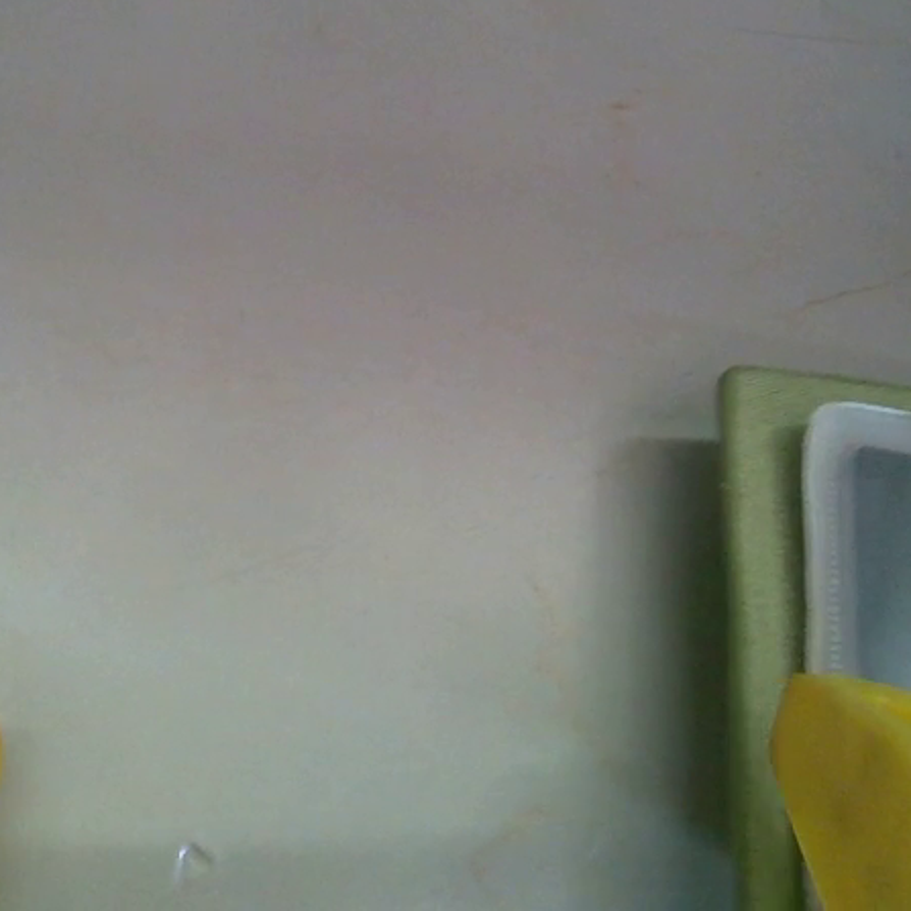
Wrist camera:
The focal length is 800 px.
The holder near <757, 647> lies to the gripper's right.
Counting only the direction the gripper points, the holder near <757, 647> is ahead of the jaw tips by 1.4cm.
